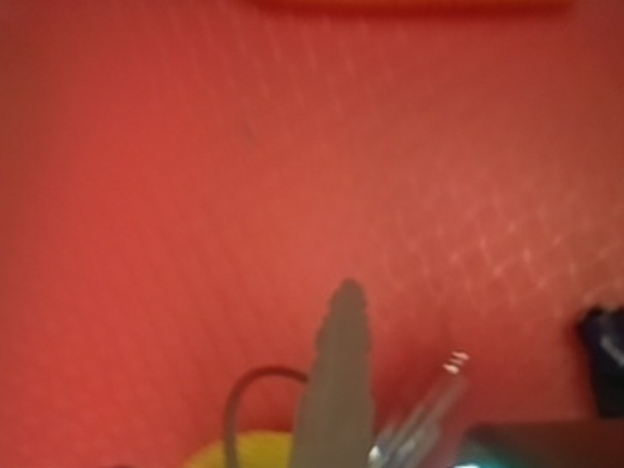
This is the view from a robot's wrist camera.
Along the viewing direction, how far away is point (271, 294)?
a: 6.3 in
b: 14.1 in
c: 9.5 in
a
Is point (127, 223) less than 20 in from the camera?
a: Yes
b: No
a
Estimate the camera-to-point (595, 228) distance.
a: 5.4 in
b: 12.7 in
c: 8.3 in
a
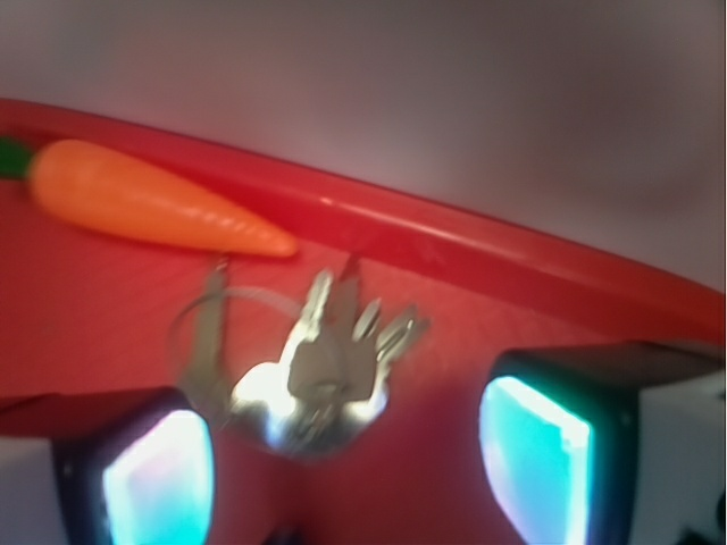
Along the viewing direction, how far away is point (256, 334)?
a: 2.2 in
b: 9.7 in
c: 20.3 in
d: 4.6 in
d
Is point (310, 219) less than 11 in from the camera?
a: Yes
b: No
a
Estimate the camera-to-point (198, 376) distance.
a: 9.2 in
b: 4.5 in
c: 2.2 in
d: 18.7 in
b
